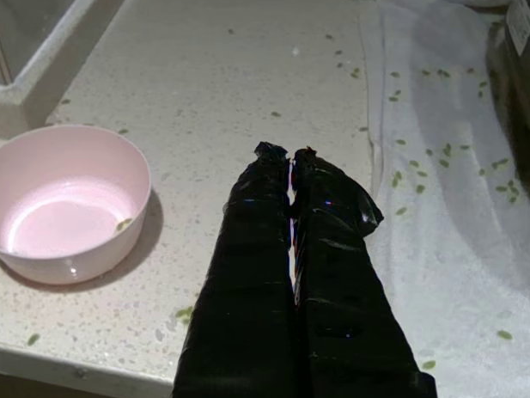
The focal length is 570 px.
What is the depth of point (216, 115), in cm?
49.3
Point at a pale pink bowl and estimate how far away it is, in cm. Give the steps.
Pixel: (59, 188)
Opposite edges: (2, 260), (124, 138)
Apparent size = sqrt((124 - 2)^2 + (260 - 138)^2) = 173 px
Real size: about 11.7 cm
Distance from the camera = focal length * real size / apparent size = 570 * 11.7 / 173 = 38.5 cm
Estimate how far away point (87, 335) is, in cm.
35.8
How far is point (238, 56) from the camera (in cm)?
55.8
